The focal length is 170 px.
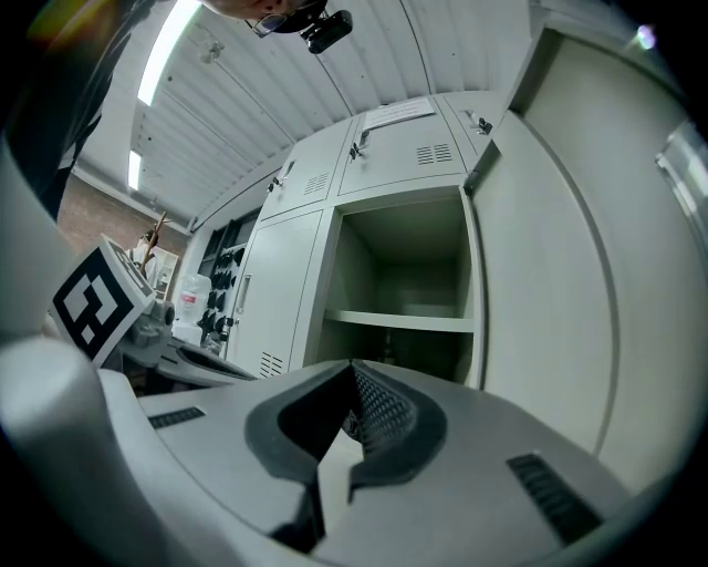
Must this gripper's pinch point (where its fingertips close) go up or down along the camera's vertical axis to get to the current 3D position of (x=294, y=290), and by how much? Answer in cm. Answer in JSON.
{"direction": "up", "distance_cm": 3.5}

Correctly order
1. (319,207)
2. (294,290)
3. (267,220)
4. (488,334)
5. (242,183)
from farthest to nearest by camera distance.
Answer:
(242,183), (267,220), (319,207), (294,290), (488,334)

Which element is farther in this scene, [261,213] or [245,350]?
[261,213]

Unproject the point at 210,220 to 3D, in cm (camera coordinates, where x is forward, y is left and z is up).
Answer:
(270.9, 297.3, 124.9)

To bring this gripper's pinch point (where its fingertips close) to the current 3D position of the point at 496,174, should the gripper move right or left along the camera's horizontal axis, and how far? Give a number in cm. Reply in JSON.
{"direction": "right", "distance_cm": 18.6}

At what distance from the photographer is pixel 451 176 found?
23.8 centimetres

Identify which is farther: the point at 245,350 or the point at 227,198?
the point at 227,198

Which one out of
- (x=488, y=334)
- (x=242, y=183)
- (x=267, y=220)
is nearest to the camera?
(x=488, y=334)

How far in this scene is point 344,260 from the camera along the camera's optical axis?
0.392 metres

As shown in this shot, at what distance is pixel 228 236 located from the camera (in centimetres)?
258.1

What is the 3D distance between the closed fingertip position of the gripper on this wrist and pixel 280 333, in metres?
0.237

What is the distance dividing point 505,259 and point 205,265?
4.133m

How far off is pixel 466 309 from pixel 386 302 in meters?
0.341

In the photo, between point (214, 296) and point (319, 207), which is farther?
point (214, 296)

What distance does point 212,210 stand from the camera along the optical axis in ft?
8.188

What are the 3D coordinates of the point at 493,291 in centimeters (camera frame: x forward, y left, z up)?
(16.6, -16.6, -1.3)

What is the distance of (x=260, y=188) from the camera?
1.957 metres

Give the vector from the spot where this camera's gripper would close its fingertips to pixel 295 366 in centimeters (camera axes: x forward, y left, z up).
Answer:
(15.2, 9.3, -9.1)

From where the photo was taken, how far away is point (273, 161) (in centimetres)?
173.3

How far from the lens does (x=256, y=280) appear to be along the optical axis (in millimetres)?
384

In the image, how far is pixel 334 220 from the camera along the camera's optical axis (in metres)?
0.333

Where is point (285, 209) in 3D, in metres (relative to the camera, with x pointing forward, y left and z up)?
(0.422, 0.190, 0.198)

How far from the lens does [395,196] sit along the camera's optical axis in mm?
283

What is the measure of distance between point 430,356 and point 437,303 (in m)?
0.184

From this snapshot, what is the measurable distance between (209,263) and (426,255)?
3.684 metres

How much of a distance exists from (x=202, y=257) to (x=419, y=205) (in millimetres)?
4237

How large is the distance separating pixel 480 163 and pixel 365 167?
24.4 centimetres
